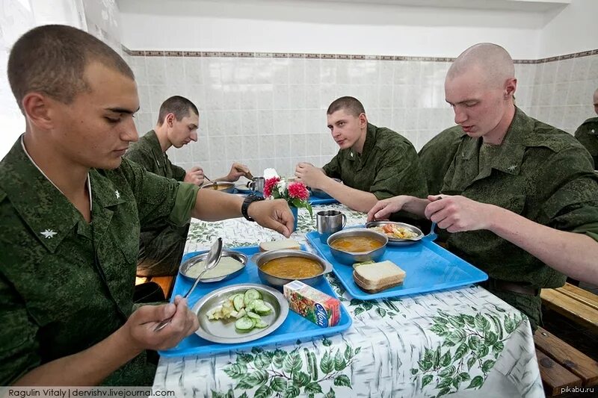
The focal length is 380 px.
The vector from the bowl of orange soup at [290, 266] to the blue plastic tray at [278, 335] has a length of 24.6 cm.
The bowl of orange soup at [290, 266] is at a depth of 97.5 cm.
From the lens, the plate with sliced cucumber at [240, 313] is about 79.7 cm away.
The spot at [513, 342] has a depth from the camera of 80.5 cm.
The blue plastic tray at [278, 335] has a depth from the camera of 74.8 cm.
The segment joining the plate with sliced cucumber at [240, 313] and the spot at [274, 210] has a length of 39.1 cm.
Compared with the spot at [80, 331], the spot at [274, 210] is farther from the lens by 34.7 cm.
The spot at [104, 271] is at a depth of 81.6 cm.
